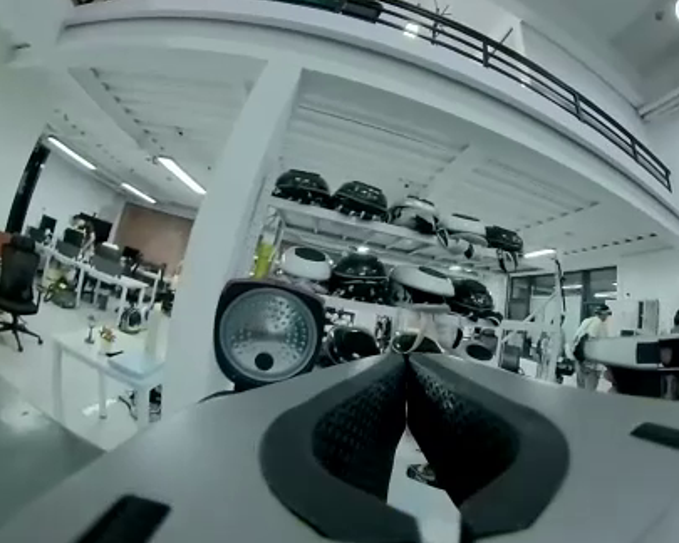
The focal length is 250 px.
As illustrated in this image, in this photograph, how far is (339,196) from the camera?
4.383 feet

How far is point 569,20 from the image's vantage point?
56.72 inches

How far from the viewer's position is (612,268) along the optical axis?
3148mm

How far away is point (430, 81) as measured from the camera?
4.186 ft

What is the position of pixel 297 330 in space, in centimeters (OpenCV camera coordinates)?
(-10.7, 15.0, 65.6)

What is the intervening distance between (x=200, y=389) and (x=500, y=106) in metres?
2.44

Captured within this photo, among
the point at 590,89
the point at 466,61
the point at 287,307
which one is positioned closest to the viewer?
the point at 287,307

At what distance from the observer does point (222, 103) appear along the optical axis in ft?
7.08

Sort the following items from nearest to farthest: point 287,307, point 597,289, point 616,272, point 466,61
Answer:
point 287,307 → point 466,61 → point 616,272 → point 597,289

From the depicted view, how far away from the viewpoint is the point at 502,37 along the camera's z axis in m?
2.25

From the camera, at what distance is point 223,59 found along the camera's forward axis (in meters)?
1.29

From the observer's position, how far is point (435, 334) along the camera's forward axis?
1.31 m

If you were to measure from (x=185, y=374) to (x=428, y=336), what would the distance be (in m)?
1.20

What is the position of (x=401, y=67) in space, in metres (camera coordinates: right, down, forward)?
(0.334, -1.291, 1.264)

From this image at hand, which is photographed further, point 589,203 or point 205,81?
point 589,203

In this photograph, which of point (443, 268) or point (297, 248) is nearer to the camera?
point (297, 248)

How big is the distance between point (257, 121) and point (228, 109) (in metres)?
1.52

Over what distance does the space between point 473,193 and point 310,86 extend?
92.64 inches

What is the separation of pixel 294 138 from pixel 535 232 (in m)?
3.96

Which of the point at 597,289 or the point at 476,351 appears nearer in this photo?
the point at 476,351

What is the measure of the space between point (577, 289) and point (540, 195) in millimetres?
3515

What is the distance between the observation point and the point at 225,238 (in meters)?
1.16

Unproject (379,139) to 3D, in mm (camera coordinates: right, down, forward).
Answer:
(347, -1262, 2207)
